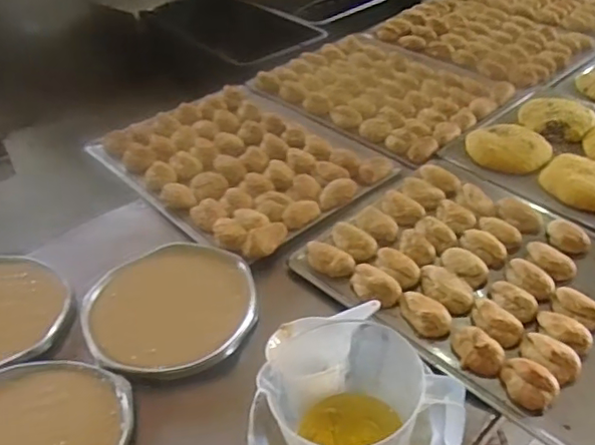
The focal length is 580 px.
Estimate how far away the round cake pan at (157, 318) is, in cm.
69.8
